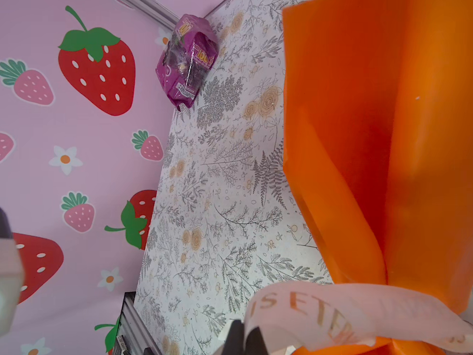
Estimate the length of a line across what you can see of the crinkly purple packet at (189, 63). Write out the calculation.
True span ≈ 10.6 cm
Edges: (165, 51), (207, 72)
Span in pixels = √((207 − 165)² + (72 − 51)²) = 47 px
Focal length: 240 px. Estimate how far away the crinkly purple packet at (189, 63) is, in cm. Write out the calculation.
Distance from the camera = focal length × true span ÷ span in pixels = 240 × 10.6 ÷ 47 = 54.1 cm
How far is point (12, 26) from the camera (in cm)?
49.3
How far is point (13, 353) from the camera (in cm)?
55.4
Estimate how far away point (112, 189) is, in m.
0.643
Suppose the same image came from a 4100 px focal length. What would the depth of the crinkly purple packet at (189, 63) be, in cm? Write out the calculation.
Distance from the camera = focal length × true span ÷ span in pixels = 4100 × 10.6 ÷ 47 = 924.7 cm
